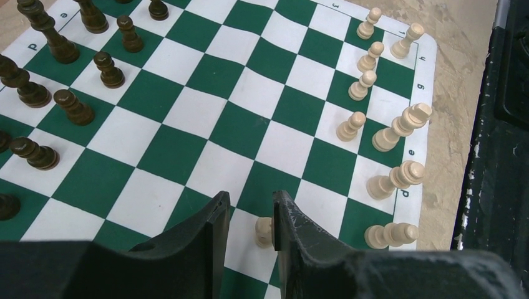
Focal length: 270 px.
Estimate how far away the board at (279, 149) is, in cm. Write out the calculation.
Actual span ≈ 28.0 cm
Edge pixels: (54, 149), (426, 149)
Span in pixels = 426 - 54 = 372 px
Depth = focal length × actual span / span in pixels = 270 × 28.0 / 372 = 20.3 cm
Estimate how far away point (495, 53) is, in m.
0.282
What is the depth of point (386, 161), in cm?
21.4
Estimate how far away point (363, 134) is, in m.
0.220
